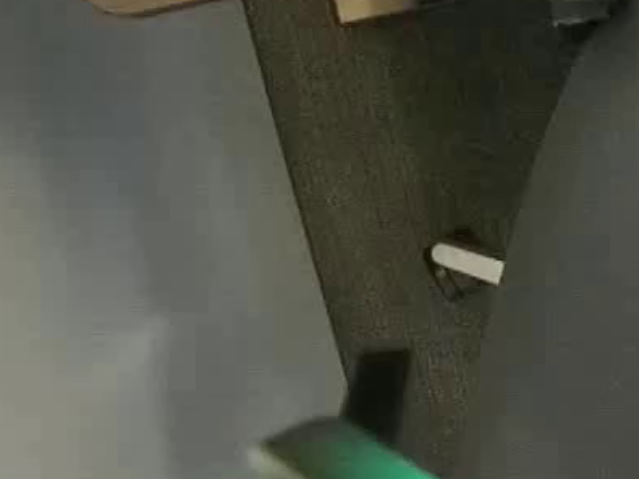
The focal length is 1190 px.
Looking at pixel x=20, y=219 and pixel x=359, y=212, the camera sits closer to pixel x=20, y=219.
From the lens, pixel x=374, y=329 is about 1.30 meters away.
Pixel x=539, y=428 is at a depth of 0.48 meters.
